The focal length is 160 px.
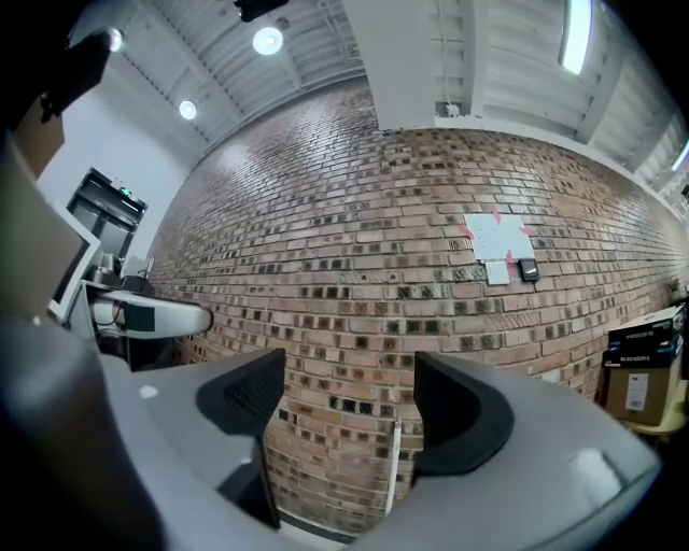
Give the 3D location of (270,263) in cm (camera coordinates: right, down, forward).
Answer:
(-39.4, -5.7, 80.5)

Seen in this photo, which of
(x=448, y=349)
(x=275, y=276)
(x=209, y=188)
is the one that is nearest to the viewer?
(x=448, y=349)

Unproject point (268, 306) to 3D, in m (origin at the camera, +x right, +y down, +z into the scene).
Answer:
(-0.368, 0.153, 0.723)

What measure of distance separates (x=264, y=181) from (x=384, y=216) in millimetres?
1065

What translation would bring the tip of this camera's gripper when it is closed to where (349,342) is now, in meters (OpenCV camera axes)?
(0.018, 0.196, 0.455)

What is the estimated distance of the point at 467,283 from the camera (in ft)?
1.636

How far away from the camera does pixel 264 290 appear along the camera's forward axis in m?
0.763

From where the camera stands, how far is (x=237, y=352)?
69.9 cm

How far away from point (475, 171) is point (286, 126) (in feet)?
6.860

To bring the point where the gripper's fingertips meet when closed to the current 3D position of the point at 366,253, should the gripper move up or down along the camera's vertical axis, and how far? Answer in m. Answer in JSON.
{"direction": "up", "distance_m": 0.137}

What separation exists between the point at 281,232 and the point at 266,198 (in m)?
0.409

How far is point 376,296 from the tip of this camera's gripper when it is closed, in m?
0.496

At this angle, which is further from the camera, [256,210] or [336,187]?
[256,210]

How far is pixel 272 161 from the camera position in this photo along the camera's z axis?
1.214 metres

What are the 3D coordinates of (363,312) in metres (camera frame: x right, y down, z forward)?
(0.063, 0.141, 0.583)

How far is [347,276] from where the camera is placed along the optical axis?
650 millimetres

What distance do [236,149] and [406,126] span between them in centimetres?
262.9

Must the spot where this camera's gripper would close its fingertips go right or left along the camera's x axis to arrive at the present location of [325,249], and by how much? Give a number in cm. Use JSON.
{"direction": "left", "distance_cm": 8.5}

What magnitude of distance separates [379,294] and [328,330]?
0.236 metres

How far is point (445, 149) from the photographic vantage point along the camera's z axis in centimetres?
71.1

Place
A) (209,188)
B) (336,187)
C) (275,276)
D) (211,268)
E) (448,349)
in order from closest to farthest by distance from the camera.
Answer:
(448,349)
(275,276)
(336,187)
(211,268)
(209,188)

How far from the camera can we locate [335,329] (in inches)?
23.36

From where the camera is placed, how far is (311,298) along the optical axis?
665 millimetres

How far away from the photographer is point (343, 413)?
1.568 feet

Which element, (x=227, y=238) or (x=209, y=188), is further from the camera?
(x=209, y=188)

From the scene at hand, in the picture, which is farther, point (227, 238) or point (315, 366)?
point (227, 238)

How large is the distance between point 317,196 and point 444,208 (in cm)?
65.2
